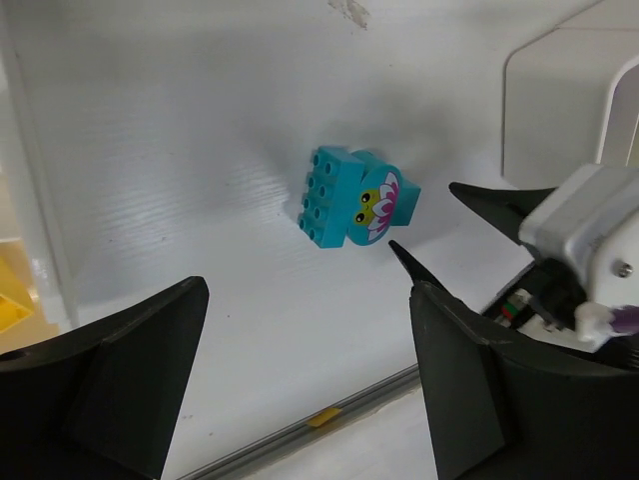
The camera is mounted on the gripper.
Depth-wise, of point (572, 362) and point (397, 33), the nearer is point (572, 362).
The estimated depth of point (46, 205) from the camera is 8 in.
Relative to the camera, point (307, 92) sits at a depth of 10 in.
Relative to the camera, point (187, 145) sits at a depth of 9 in.
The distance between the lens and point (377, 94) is 11 in.
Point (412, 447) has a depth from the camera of 24 in.
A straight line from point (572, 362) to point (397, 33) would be 10 in long.
